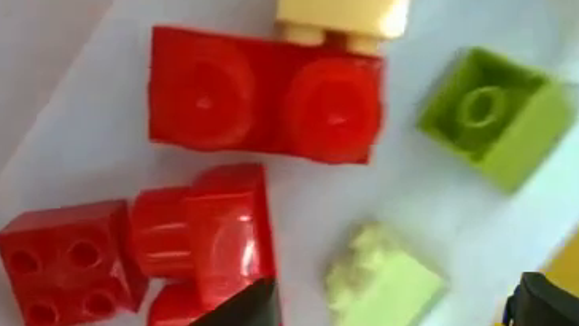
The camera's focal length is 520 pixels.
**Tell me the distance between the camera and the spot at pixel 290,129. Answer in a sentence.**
The range from the camera to the spot at pixel 290,129 is 13.1 cm.

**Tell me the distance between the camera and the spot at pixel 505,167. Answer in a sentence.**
The range from the camera to the spot at pixel 505,167 is 14.1 cm.

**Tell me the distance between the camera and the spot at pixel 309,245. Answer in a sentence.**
The range from the camera to the spot at pixel 309,245 is 17.4 cm.

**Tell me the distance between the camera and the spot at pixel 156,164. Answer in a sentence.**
The range from the camera to the spot at pixel 156,164 is 16.6 cm.

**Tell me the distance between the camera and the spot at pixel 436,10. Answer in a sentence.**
The range from the camera to the spot at pixel 436,10 is 16.2 cm.

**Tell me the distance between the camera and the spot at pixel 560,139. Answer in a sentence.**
The range from the camera to the spot at pixel 560,139 is 14.5 cm.

